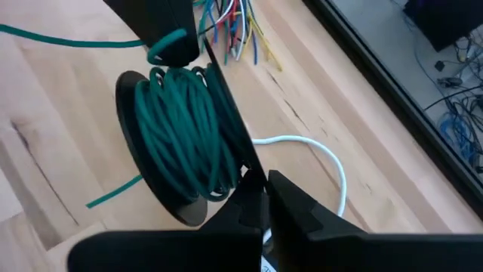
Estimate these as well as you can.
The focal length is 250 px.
To face the black spool at (189, 211) head-on, the hand should translate 0.032 metres to the left and 0.007 metres down.
